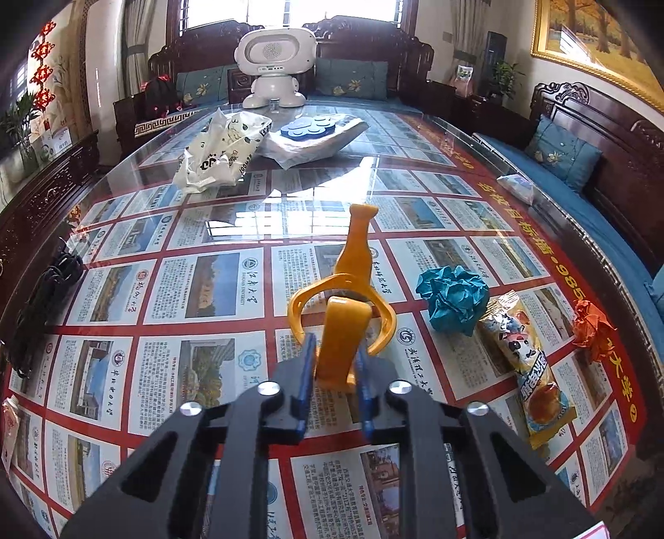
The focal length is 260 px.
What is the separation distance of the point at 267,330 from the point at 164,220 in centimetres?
18.8

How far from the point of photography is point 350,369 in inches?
4.15

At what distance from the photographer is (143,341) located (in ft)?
0.46

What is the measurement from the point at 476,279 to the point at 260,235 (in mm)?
182

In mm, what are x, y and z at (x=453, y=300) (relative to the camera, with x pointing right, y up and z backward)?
(73, -15, -143)

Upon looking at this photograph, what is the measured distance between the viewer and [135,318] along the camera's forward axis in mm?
149

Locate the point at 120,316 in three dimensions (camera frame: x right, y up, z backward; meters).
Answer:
(-0.168, -0.032, -0.148)

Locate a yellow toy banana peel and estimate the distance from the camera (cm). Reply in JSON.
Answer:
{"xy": [353, 270], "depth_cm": 17.1}

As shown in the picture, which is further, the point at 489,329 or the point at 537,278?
the point at 537,278

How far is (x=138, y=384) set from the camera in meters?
0.12

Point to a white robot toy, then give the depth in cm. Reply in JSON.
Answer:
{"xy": [273, 62], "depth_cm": 55.4}

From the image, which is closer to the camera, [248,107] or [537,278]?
[537,278]

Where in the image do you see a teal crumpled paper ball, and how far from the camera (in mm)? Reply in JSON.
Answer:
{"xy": [452, 299], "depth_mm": 144}

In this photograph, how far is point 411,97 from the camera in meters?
1.38

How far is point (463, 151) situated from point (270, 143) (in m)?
0.47

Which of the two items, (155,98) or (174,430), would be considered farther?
(155,98)

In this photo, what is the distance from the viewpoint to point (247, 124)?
0.29m

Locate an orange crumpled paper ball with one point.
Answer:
[591,327]

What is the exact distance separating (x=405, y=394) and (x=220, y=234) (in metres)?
0.21

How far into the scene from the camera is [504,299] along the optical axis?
0.17 meters

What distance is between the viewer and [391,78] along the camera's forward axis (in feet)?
4.65

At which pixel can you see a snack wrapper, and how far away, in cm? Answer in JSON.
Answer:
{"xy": [527, 365], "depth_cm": 12.3}

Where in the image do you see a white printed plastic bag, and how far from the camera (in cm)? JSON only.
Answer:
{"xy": [219, 153], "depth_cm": 25.7}
